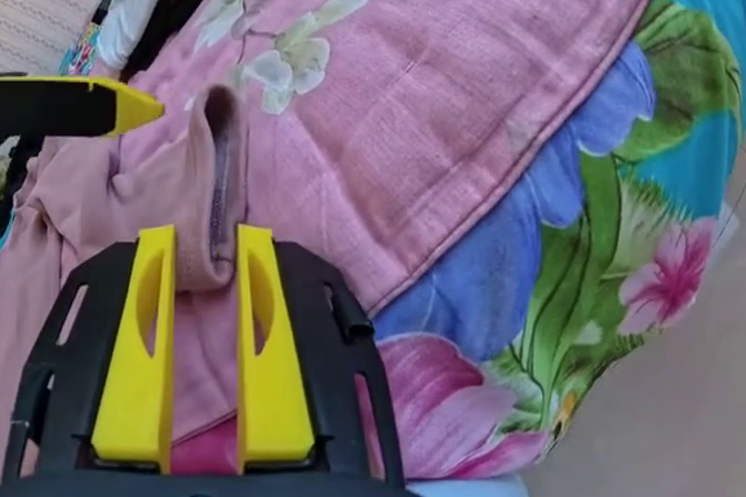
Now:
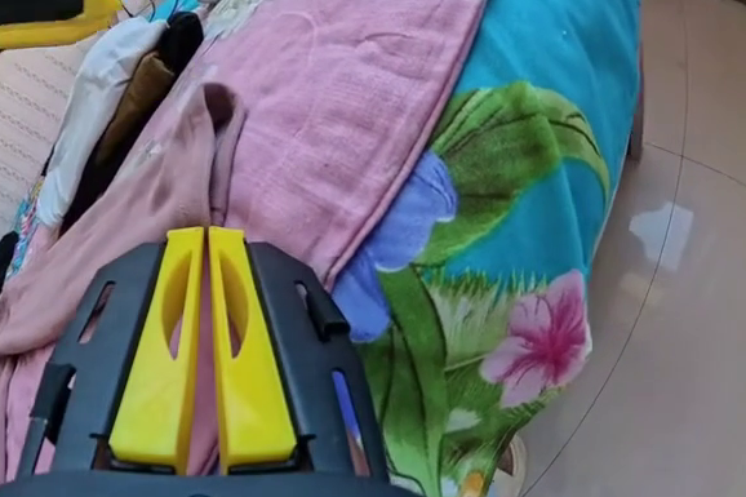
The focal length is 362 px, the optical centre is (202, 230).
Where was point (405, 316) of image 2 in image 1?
[596, 209]
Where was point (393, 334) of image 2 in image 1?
[582, 225]
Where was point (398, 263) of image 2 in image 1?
[600, 149]
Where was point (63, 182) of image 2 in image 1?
[129, 20]
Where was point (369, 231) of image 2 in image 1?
[576, 104]
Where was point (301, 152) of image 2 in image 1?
out of view
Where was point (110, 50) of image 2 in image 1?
out of view
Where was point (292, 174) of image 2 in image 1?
[484, 17]
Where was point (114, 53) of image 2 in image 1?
out of view
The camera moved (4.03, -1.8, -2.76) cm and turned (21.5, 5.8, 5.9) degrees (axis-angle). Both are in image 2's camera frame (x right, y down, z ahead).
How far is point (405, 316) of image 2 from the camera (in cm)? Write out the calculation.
In image 1: (596, 209)
Lens distortion: too large to triangulate
Depth by eye ≈ 10.4 cm
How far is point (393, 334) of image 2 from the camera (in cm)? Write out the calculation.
In image 1: (582, 225)
Lens distortion: too large to triangulate
Depth by eye ≈ 10.5 cm
